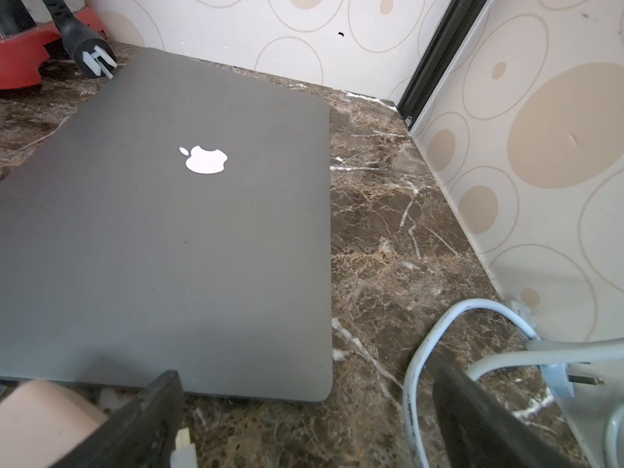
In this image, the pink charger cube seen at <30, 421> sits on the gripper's left.
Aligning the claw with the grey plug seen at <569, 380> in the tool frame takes 8.7 in right and 4.7 in down.
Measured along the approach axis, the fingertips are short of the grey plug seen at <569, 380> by 3.5 in.
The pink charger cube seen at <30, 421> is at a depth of 3.5 in.
